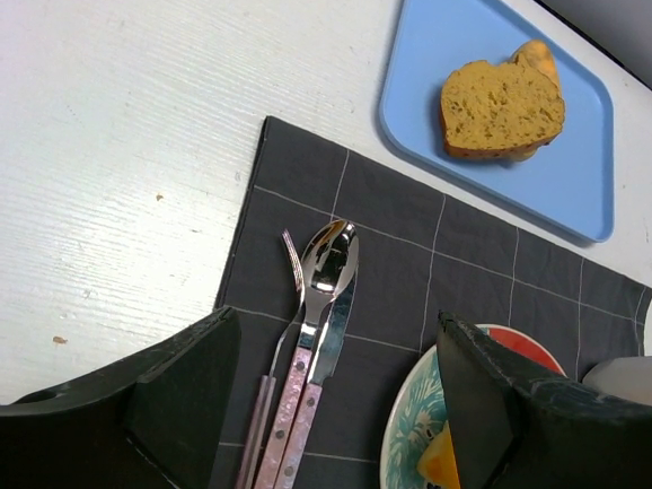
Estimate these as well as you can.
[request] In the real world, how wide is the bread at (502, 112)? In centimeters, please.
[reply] 11
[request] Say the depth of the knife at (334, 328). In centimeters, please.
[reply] 32
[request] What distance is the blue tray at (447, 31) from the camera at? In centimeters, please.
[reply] 44
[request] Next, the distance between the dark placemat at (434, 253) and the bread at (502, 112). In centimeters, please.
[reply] 14
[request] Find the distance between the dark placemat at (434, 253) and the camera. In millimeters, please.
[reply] 384
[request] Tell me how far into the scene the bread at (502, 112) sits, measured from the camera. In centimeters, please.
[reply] 40
